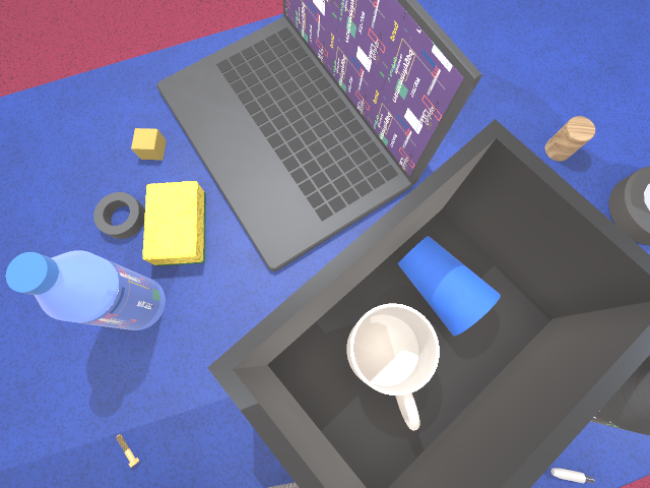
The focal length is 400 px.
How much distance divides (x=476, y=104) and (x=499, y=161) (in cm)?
22.5

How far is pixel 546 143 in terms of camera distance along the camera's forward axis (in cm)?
51.4

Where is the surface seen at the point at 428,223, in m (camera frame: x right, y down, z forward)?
(0.125, -0.025, 0.489)

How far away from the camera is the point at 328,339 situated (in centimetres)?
45.4

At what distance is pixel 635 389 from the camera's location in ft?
1.009

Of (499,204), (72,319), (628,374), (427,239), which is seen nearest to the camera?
(628,374)

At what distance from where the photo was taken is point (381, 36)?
0.394 meters

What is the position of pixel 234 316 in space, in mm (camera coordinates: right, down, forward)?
(-104, 83, 464)

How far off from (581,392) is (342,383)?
22.9cm

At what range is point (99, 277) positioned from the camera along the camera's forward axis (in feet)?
1.121

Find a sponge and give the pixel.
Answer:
(175, 224)

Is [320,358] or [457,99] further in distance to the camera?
[320,358]

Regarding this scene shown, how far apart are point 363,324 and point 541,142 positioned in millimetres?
329

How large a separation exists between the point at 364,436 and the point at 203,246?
278mm

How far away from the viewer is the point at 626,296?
0.337 meters

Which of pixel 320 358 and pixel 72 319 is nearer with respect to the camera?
pixel 72 319

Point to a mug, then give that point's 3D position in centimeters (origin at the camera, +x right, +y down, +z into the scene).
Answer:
(394, 354), at (7.6, 12.1, 44.5)

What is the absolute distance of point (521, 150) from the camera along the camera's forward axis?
0.329 m

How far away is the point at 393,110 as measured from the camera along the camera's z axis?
44.3 cm

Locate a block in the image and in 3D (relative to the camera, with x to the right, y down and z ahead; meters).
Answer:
[148, 143], at (-0.215, -0.122, 0.493)

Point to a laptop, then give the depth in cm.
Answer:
(321, 116), 52.0 cm
